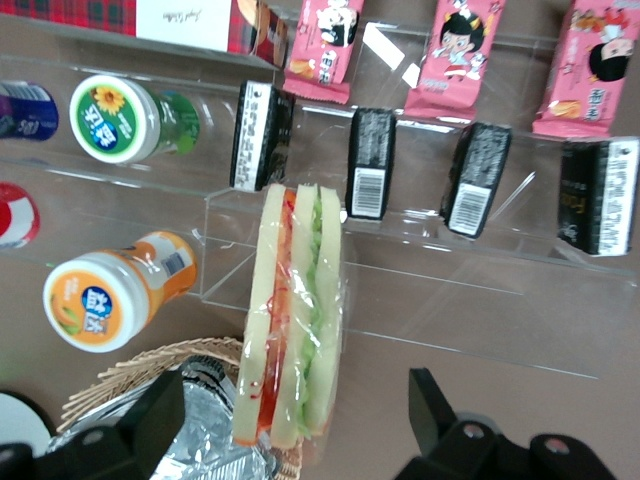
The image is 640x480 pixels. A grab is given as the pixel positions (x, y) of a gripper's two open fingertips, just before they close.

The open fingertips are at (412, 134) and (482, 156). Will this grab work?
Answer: No

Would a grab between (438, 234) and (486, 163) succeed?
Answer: No

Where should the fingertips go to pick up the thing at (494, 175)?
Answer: [[432, 176], [500, 191]]

